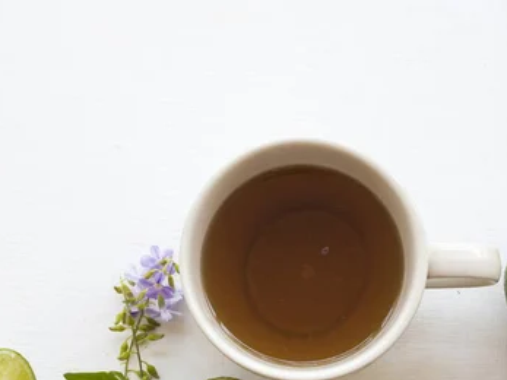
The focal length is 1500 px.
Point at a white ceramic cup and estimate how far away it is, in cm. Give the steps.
Location: (412, 243)
Edges: (181, 246), (500, 269)
Apparent size = √((500 - 181)² + (269 - 246)²) = 320 px
Actual size ≈ 11.2 cm
Depth = focal length × actual size / apparent size = 1500 × 11.2 / 320 = 52.5 cm
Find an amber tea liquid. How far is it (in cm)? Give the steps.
Location: (303, 263)
Edges: (202, 265), (402, 262)
Apparent size = √((402 - 202)² + (265 - 262)²) = 200 px
Actual size ≈ 7.3 cm
Depth = focal length × actual size / apparent size = 1500 × 7.3 / 200 = 54.8 cm
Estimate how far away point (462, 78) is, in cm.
58.0
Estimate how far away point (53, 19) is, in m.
0.581
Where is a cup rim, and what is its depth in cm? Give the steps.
Location: (336, 364)
Edges: (181, 274), (424, 285)
Apparent size = √((424 - 181)² + (285 - 274)²) = 243 px
Actual size ≈ 8.5 cm
Depth = focal length × actual size / apparent size = 1500 × 8.5 / 243 = 52.5 cm
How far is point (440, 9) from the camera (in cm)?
58.2
